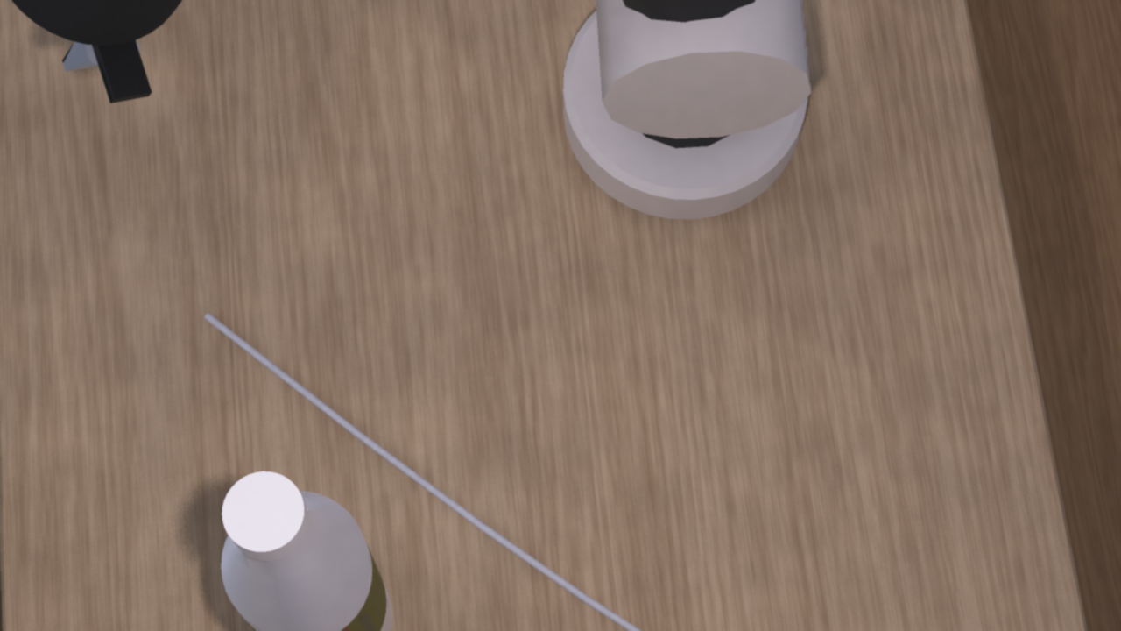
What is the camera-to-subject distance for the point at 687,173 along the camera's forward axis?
0.993 m

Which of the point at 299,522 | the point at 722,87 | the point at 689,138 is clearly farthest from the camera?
the point at 689,138

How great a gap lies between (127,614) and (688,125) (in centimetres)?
35.2

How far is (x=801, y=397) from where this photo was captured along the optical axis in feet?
3.260

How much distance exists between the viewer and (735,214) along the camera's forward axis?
1024 millimetres

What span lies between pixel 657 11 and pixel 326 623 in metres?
0.292

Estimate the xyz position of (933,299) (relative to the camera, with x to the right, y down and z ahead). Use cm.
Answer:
(18.6, -0.8, 101.0)

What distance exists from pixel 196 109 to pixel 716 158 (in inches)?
10.64

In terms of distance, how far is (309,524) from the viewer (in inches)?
29.93

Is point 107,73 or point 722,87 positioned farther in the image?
point 722,87

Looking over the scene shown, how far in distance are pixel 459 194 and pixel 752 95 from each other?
188 millimetres

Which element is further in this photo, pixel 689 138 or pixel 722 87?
pixel 689 138

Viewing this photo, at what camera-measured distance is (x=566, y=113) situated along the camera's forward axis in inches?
39.80

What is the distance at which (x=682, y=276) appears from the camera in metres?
1.013

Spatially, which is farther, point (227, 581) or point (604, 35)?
point (604, 35)

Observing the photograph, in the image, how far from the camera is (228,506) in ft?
2.427

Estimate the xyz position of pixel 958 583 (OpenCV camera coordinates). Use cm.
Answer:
(19.0, 12.8, 96.5)

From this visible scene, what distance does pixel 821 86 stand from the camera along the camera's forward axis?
3.433 ft

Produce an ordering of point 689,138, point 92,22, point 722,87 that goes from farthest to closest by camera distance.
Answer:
point 689,138
point 722,87
point 92,22

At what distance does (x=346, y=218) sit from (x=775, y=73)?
25.2 cm

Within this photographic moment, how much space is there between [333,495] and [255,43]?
24.6 centimetres

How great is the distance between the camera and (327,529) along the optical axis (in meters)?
0.798

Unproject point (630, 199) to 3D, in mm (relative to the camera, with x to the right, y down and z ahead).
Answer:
(35, -58, 1010)
